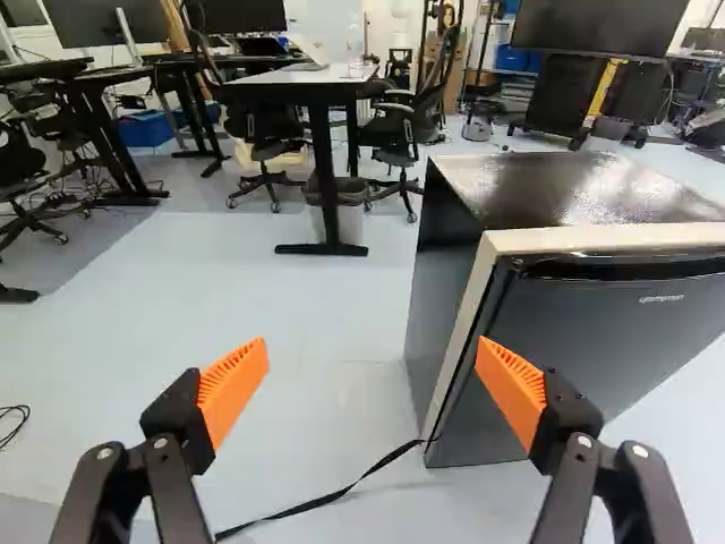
The estimated depth of the closed door near x=623, y=334 from the camera is 0.41 m.
From the look of it, pixel x=548, y=32 is 2.99 m from the camera.
From the lens, pixel x=475, y=99 is about 4.00 m away.
Comparing how far pixel x=176, y=61 and pixel x=491, y=48 are from the camera, the farther is pixel x=491, y=48.
